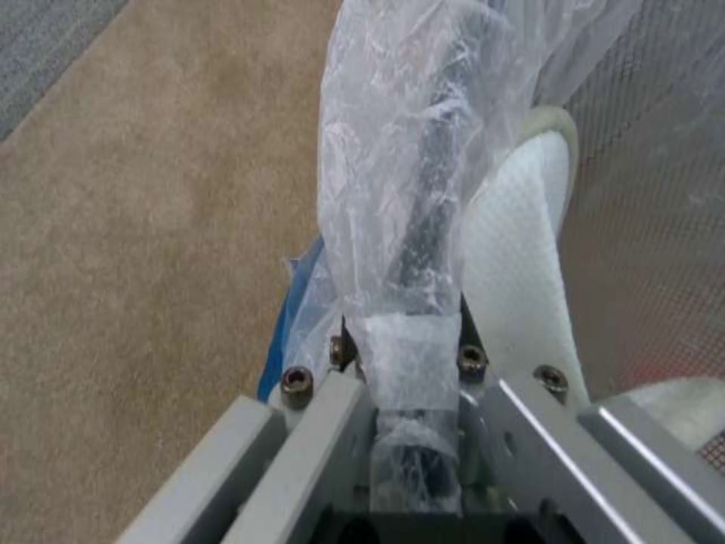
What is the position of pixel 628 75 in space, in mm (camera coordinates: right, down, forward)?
(119, -68, 166)

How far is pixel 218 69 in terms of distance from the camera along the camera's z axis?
577 mm

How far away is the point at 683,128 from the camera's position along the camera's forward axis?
16.9 centimetres

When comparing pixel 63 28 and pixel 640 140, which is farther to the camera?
pixel 63 28

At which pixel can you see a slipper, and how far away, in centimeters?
(520, 249), 14.8 centimeters

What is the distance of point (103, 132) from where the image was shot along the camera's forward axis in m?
0.491

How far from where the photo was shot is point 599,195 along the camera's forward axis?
0.657 feet

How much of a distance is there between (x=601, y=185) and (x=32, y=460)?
0.478 metres

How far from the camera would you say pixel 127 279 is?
0.414 meters

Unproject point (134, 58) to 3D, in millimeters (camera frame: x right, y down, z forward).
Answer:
(-356, -248, 557)

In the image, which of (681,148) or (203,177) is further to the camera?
(203,177)

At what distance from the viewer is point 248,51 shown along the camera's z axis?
60.7cm

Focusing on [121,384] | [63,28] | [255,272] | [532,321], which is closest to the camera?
[532,321]

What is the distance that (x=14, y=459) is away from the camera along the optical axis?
1.076 ft

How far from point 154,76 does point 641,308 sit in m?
0.630

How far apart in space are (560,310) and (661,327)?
0.322 feet

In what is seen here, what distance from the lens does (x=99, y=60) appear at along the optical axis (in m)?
0.543

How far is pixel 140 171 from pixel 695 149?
0.544 metres
